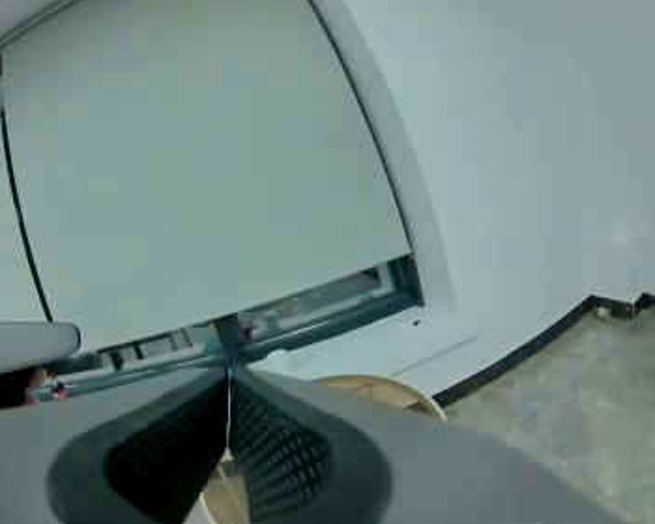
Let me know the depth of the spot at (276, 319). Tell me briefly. Estimated at 159.8 cm.
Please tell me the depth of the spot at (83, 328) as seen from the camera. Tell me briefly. Around 95.9 cm.
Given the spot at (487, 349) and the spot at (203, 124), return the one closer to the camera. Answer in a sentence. It looks like the spot at (203, 124) is nearer.
